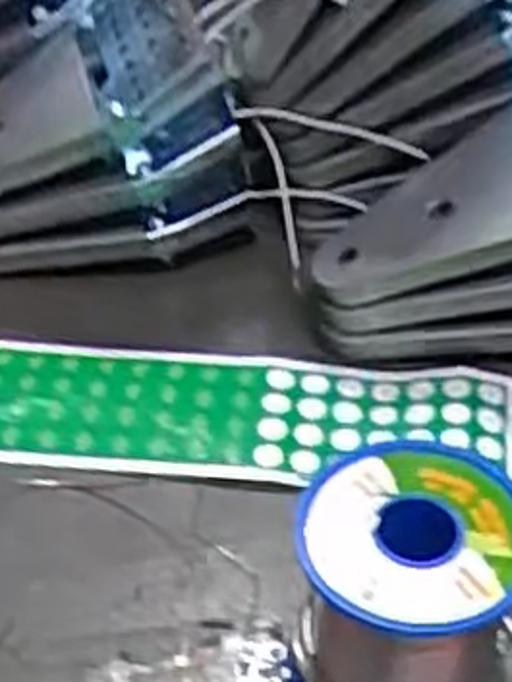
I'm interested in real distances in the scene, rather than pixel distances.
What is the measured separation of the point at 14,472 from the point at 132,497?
1.74 inches

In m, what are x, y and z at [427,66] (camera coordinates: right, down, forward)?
(0.065, -0.102, 0.488)

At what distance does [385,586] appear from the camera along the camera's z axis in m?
0.322

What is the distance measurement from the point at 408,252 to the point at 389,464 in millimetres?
126

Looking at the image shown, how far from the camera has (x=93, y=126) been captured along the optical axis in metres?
0.489

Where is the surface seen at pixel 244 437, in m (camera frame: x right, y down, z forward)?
(-0.004, 0.034, 0.447)

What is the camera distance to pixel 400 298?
18.34 inches

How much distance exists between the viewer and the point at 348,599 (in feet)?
1.052

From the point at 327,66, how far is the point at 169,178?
0.242ft

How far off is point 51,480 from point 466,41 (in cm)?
22.1

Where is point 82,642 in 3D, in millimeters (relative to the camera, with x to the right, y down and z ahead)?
(-54, 93, 383)

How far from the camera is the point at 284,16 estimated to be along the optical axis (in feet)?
1.592

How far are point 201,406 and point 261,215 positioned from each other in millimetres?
104

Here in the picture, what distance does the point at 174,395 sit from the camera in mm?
463

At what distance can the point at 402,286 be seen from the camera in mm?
463

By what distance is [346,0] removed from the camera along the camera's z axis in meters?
0.457

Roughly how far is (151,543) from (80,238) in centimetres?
15.0

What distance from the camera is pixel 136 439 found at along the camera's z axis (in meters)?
0.449
